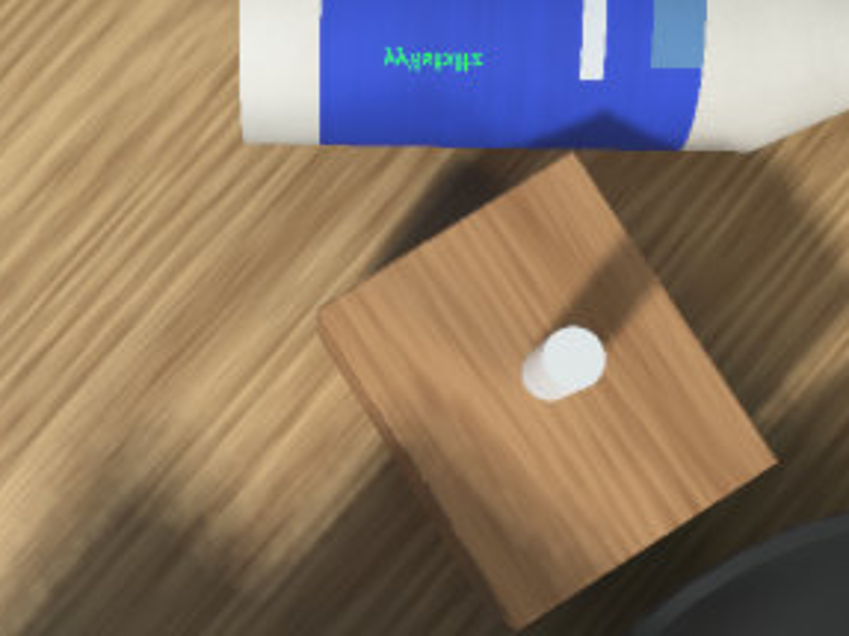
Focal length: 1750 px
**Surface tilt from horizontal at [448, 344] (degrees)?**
0

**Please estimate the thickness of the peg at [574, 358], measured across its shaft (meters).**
0.010

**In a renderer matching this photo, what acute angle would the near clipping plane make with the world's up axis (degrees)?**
84

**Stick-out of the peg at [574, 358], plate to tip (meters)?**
0.033

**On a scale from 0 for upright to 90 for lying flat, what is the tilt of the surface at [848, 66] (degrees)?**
43

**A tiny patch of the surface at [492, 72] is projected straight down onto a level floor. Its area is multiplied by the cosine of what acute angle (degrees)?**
39

